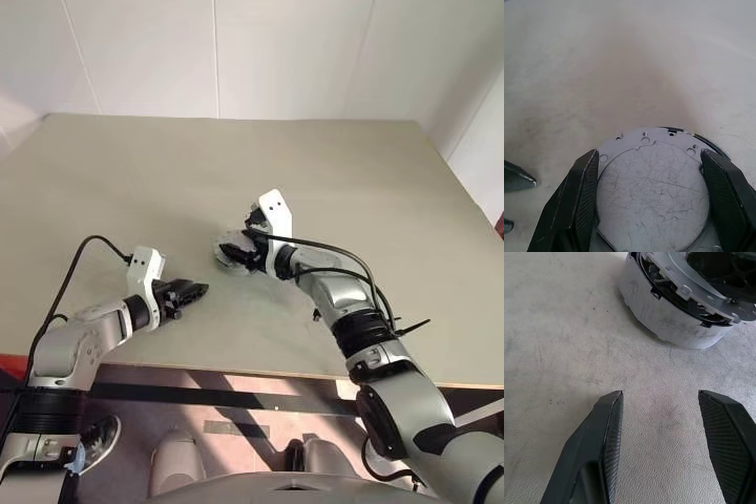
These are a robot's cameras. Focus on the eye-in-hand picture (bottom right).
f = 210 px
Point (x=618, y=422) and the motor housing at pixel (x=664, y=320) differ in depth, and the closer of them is point (x=618, y=422).
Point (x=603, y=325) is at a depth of 12.8 centimeters.
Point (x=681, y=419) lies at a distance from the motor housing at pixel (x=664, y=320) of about 6.1 centimeters.
